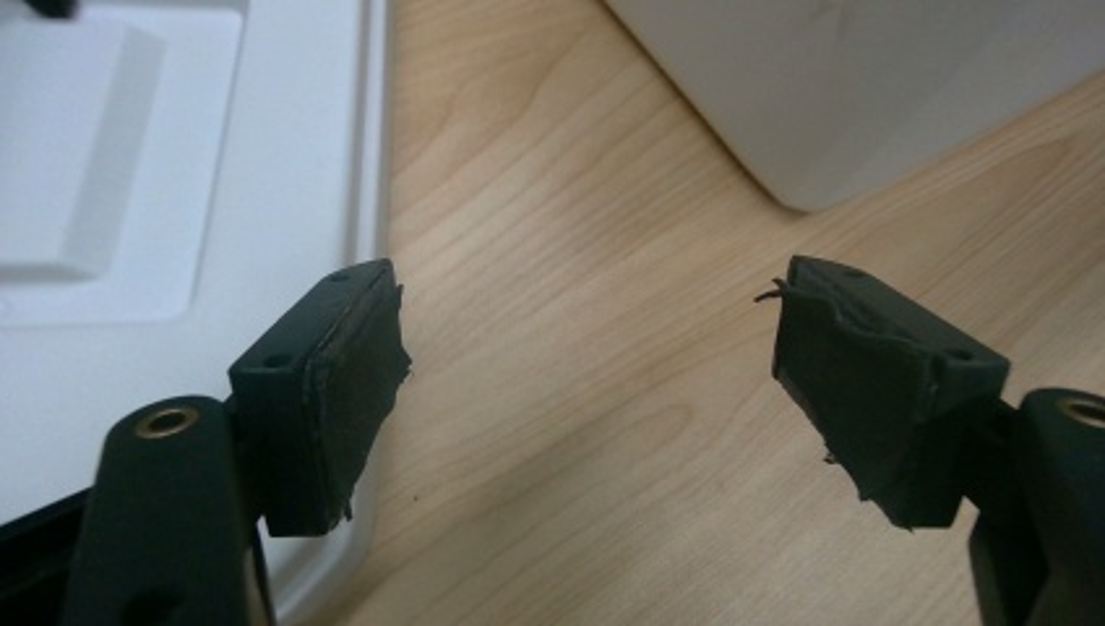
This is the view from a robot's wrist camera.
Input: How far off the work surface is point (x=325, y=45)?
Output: 0.9 inches
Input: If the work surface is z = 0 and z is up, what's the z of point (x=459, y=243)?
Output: 0.0 inches
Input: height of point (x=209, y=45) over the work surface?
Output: 0.7 inches
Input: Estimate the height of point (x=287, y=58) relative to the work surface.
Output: 0.9 inches
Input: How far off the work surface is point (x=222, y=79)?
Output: 0.7 inches
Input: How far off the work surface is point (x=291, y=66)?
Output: 0.9 inches
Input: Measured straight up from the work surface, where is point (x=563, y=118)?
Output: 0.0 inches
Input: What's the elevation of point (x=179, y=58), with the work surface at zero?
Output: 0.7 inches
